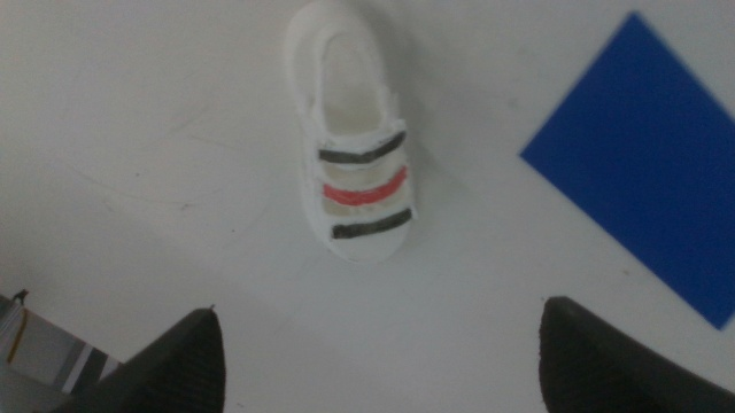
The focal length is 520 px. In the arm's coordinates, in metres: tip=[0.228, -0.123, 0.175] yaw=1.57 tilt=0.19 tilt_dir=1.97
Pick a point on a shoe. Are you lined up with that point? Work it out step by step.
Shoe: pixel (356, 173)
Going straight down, the gripper lands at: (327, 186)
Gap right in the image ≈ 0.014 m
Gap up in the image ≈ 0.005 m
Image right, in the arm's axes = (cos(yaw), sin(yaw)) = (cos(1.57), sin(1.57)) = (0.001, 1.000)
Image up, in the arm's axes = (-sin(yaw), cos(yaw)) = (-1.000, 0.001)
Move = gap right * image right + gap up * image up = 0.014 * (0.001, 1.000) + 0.005 * (-1.000, 0.001) = (-0.005, 0.014) m
Target = tip + move = (0.228, -0.123) + (-0.005, 0.014) = (0.223, -0.109) m
Length of the move = sqrt((-0.005)^2 + 0.014^2) = 0.015 m
Lined up (within 0.02 m)? 0.015 < 0.02, so yes
